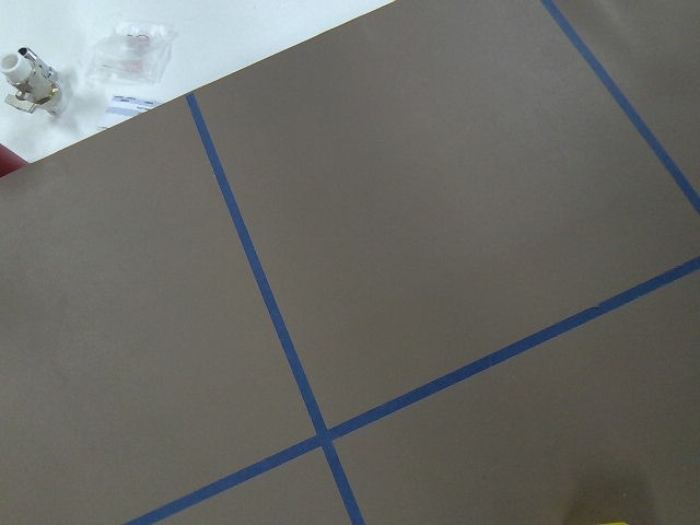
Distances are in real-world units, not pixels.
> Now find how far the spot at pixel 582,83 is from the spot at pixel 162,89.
53.6 cm.
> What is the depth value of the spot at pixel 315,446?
45.0 cm.
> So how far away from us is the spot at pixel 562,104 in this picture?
51.6 cm.
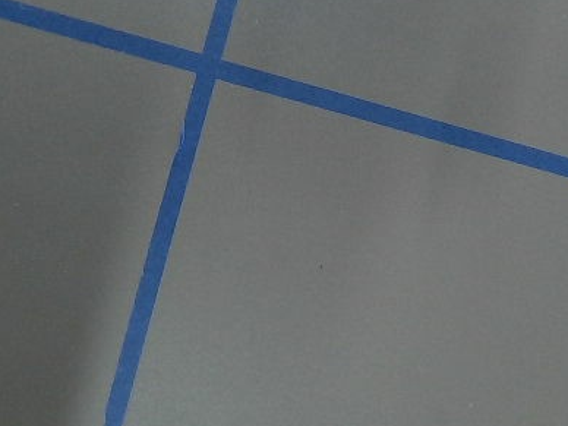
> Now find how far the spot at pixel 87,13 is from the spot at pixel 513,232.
25.0 cm.
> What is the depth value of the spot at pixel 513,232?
36.7 cm.
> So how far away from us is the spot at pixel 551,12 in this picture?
36.7 cm.
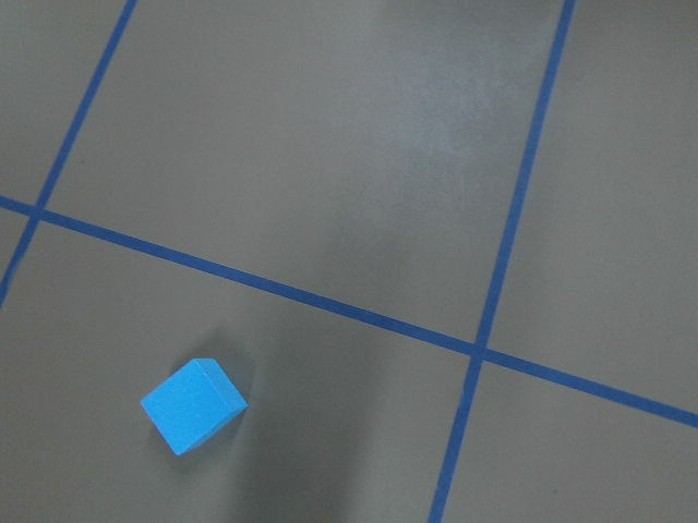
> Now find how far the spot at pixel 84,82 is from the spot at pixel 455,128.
34.8 cm.
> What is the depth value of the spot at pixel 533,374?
40.3 cm.
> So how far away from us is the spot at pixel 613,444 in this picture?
39.0 cm.
